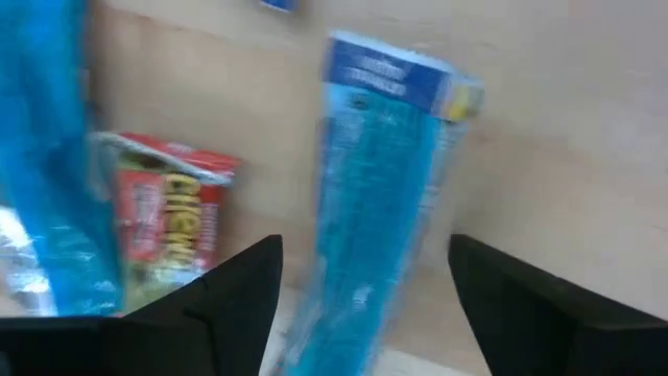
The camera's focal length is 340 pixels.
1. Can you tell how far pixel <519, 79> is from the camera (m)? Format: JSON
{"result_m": 0.094}
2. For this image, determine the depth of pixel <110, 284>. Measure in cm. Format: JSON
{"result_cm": 12.3}
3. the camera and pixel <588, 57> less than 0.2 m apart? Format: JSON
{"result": true}
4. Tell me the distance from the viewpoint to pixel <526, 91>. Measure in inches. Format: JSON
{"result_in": 3.7}
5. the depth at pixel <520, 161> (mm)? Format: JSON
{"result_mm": 101}
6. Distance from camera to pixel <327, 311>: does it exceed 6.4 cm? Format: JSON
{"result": true}
